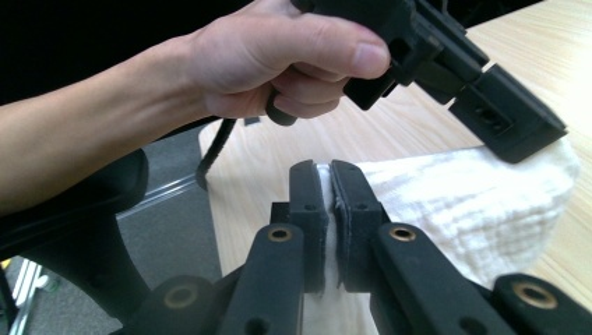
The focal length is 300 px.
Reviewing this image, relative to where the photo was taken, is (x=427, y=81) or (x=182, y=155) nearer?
(x=427, y=81)

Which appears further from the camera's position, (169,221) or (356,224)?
(169,221)

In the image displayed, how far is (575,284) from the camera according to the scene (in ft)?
0.645

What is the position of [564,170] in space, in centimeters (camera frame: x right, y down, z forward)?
(10.1, 0.1, 11.3)

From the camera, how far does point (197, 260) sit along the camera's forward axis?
40.84 inches

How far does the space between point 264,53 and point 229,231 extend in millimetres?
184

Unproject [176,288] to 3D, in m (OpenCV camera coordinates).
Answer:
(-0.022, 0.023, 0.057)

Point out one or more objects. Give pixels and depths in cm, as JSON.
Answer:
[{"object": "cloth", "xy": [453, 203], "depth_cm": 12.2}]

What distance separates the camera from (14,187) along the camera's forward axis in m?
0.229

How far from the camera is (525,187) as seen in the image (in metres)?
0.132

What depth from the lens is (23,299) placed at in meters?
1.042

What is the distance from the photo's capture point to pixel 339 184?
0.091 m

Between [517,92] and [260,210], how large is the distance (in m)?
0.222

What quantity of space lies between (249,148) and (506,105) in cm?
27.4

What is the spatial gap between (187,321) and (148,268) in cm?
117.3

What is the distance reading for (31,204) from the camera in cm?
25.3

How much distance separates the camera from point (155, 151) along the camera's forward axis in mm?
1543
